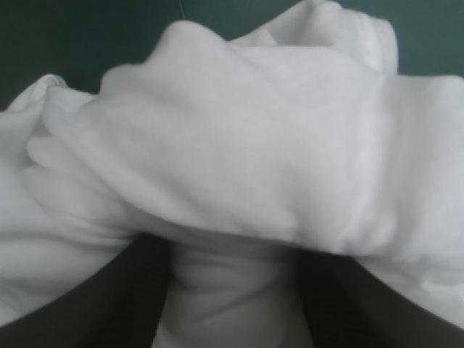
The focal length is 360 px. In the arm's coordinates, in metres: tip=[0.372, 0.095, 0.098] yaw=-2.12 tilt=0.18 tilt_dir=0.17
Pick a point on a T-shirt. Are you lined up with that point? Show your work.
T-shirt: at (239, 145)
Going straight down, the gripper lands at: (234, 251)
Error right in the image ≈ 0.004 m
Error up in the image ≈ 0.042 m
Image right, in the arm's axes = (cos(yaw), sin(yaw)) = (cos(-2.12), sin(-2.12)) = (-0.522, -0.853)
Image up, in the arm's axes = (-sin(yaw), cos(yaw)) = (0.853, -0.522)
Move = error right · image right + error up · image up = 0.004 · (-0.522, -0.853) + 0.042 · (0.853, -0.522) = (0.034, -0.025) m
Target = tip + move = (0.372, 0.095) + (0.034, -0.025) = (0.406, 0.070) m
Length of the move = √(0.034² + (-0.025)²) = 0.042 m
Lined up (within 0.02 m)? 0.042 ≥ 0.02, so no
